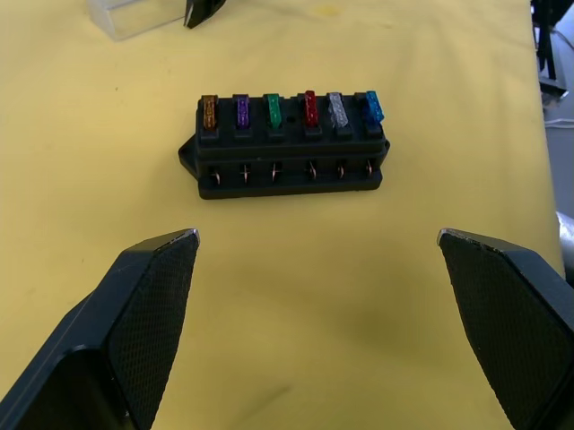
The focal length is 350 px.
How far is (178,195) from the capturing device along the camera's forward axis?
0.18 metres

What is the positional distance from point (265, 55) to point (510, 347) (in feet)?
0.76

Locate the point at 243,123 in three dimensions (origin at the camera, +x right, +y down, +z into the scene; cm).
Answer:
(-2.0, -4.1, 16.1)

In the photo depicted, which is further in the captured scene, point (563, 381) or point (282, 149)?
point (282, 149)

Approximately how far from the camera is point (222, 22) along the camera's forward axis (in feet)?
0.87

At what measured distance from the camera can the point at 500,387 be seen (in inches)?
2.88

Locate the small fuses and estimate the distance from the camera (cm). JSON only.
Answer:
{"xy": [311, 109], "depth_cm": 16.5}

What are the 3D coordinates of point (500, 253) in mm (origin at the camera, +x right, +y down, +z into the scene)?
(45, 9, 74)

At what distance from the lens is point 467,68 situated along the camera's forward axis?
0.845ft

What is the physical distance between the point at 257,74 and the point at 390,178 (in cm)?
11.3

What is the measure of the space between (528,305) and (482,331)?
0.02m

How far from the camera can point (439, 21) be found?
0.29 meters

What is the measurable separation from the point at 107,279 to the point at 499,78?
0.29 metres

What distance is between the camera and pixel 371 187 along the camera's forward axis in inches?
7.09

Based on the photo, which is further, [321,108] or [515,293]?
[321,108]

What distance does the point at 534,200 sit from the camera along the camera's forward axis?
191 millimetres

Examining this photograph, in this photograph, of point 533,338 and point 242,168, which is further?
point 242,168

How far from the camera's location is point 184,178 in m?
0.19
